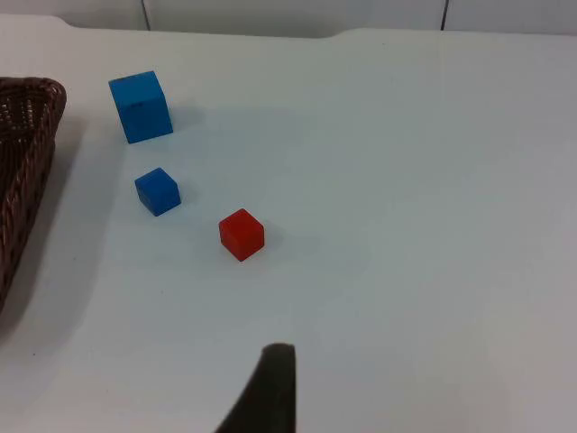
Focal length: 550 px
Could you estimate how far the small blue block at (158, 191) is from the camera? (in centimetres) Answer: The camera is 51.1 cm from the small blue block at (158, 191).
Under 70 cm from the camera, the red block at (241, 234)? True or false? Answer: True.
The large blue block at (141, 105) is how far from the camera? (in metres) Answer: Looks like 0.569 m.
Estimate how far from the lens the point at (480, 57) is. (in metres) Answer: It's roughly 0.680 m from the lens.
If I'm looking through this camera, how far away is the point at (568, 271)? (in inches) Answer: Looks like 18.5 in.
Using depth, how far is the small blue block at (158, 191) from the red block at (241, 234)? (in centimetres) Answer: Somewhere around 9.6 cm.
